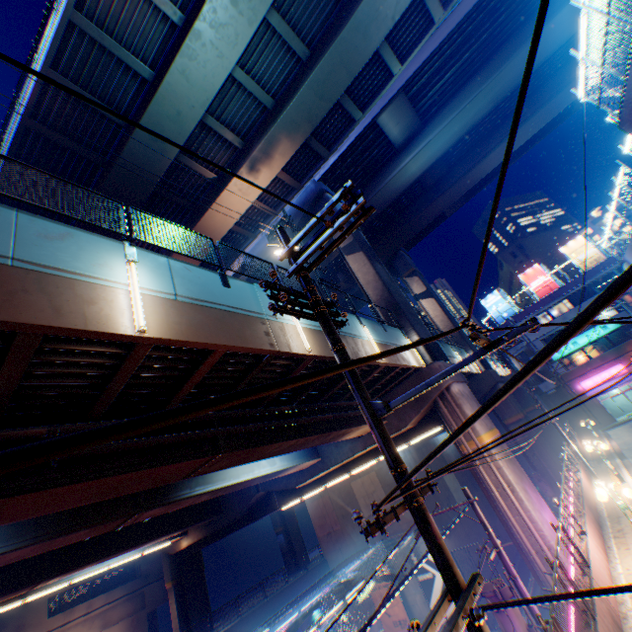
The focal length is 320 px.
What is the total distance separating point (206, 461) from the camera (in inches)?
384

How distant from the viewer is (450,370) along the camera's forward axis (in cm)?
379

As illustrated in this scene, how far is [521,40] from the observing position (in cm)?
2116

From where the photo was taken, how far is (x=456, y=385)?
17281 mm

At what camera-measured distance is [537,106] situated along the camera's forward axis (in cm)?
2603

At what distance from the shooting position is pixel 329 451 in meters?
20.2

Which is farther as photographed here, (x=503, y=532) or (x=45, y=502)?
(x=503, y=532)

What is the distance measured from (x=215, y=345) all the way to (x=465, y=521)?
32.2 metres

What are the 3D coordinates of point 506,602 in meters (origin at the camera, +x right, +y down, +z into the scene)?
(1.59, 2.40, 2.65)

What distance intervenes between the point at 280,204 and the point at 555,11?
70.3 feet

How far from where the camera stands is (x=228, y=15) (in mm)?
13164

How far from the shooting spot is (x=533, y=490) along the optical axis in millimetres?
15812

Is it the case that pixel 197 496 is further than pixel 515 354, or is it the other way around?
pixel 515 354

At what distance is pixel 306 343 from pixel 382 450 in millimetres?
6076

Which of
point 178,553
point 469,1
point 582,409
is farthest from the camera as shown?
point 582,409

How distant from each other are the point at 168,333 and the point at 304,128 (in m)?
16.5

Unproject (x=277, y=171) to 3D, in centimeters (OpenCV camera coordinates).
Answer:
(-239, -911, 1989)

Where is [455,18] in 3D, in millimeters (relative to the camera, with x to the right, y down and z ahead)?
(8719, -18579, 19719)

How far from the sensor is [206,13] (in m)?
12.9

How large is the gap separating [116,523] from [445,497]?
27184 mm

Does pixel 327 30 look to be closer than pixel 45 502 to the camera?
No

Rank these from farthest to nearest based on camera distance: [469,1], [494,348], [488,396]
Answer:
[488,396] > [469,1] > [494,348]

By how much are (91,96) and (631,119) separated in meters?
22.4
